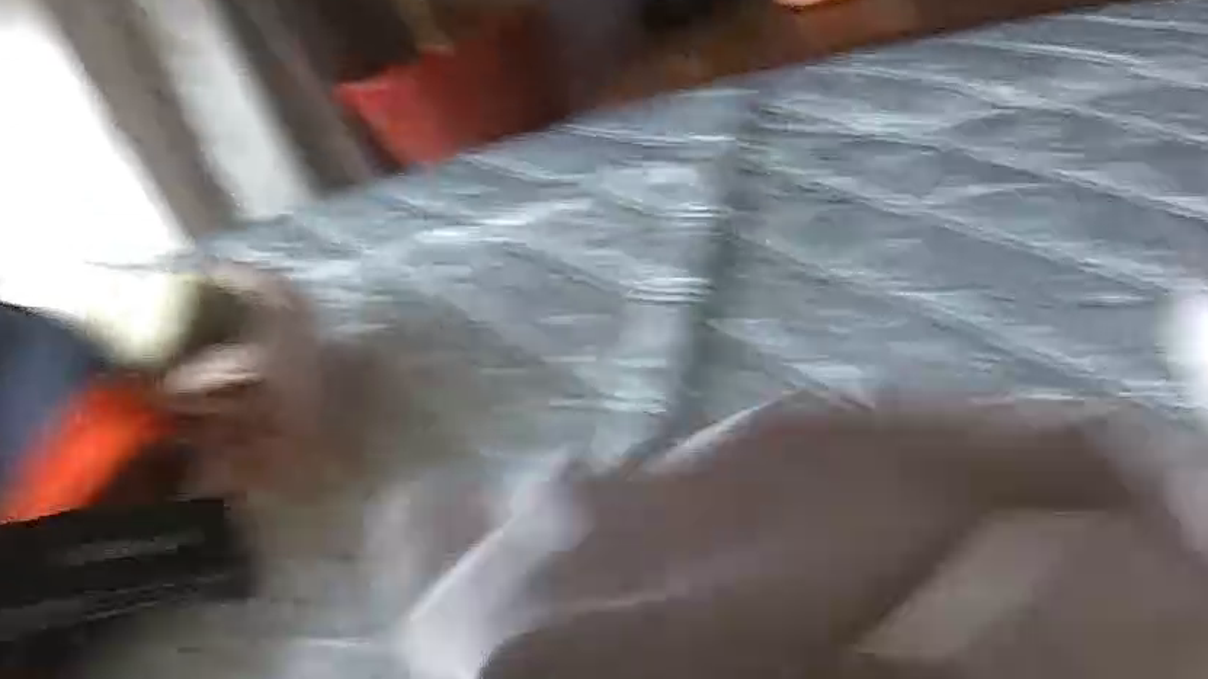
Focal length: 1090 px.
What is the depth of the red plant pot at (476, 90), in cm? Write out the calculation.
Actual size: about 22.1 cm
Opposite edges: (363, 120), (552, 56)
Size in the image = sqrt((552 - 363)^2 + (120 - 56)^2) = 200 px
Depth = focal length * actual size / size in the image = 1090 * 22.1 / 200 = 120.4 cm
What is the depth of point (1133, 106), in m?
0.375
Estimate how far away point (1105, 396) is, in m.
0.270
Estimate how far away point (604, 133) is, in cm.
57.4
